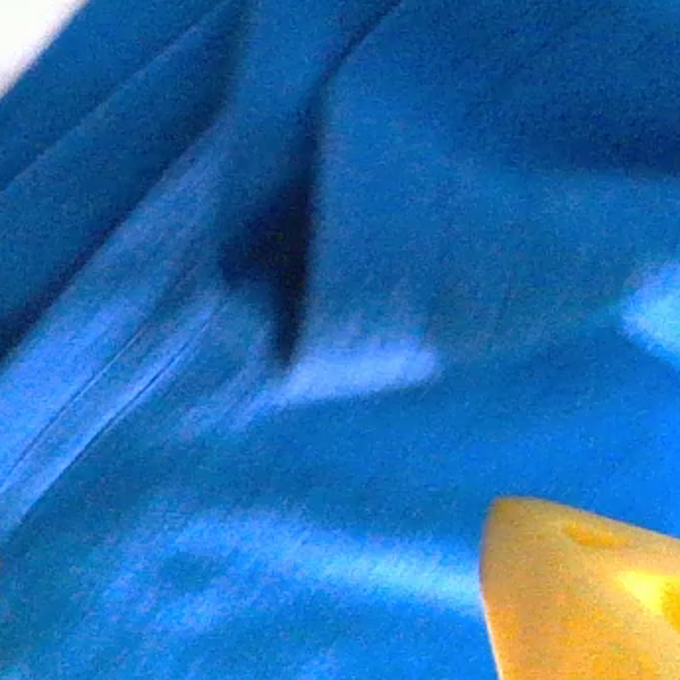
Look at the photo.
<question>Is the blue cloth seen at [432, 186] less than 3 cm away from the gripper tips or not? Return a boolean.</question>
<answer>false</answer>
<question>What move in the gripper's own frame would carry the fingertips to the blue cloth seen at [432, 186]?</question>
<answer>2.5 cm right, then 3.6 cm up, then 2.4 cm forward</answer>
